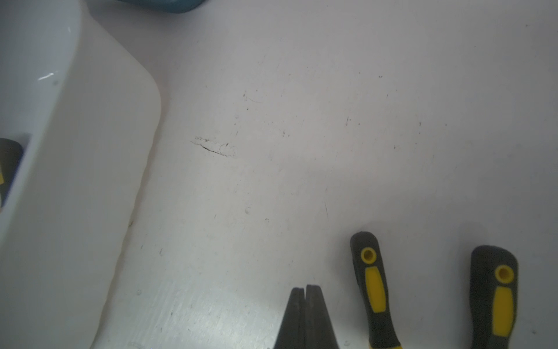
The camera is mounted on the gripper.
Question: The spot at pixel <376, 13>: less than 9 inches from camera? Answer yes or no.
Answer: Yes

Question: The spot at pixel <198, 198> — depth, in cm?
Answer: It's roughly 14.2 centimetres from the lens.

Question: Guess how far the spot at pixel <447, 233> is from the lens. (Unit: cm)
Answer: 12.0 centimetres.

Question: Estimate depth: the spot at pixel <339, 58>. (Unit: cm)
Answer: About 15.1 centimetres.

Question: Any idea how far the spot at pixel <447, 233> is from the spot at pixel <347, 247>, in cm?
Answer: ~6.1 centimetres

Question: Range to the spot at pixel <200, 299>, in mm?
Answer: Estimated at 130 millimetres.

